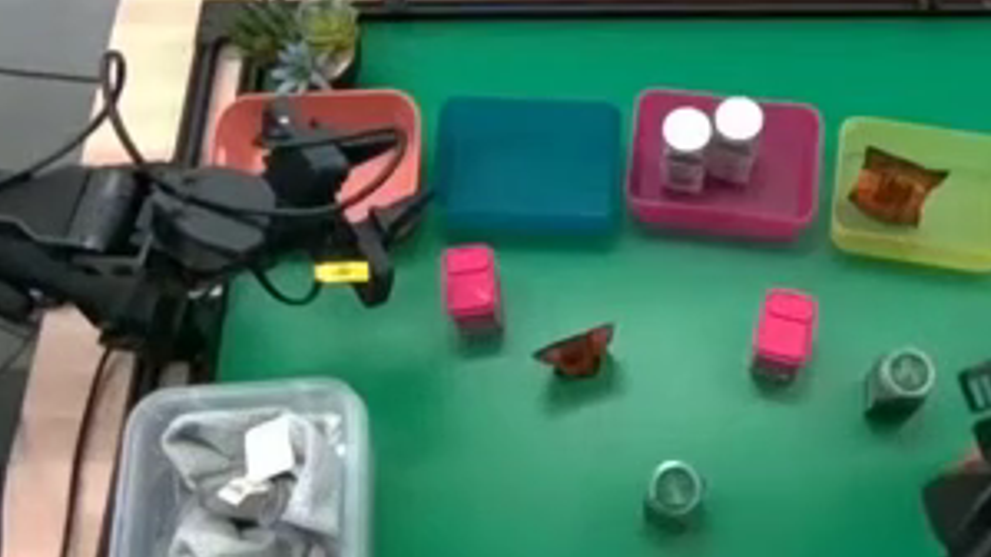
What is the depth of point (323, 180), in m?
0.75
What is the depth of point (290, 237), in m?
0.79
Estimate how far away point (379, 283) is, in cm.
78.5
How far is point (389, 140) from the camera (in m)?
0.87
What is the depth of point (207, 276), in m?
0.76
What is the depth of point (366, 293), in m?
0.80
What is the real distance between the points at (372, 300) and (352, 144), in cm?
13.2
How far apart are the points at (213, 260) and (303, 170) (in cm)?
8.8
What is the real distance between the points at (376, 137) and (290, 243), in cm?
11.8
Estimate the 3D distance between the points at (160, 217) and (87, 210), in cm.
6.8
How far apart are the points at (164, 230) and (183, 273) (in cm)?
4.6
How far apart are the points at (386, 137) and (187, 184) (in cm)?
20.2
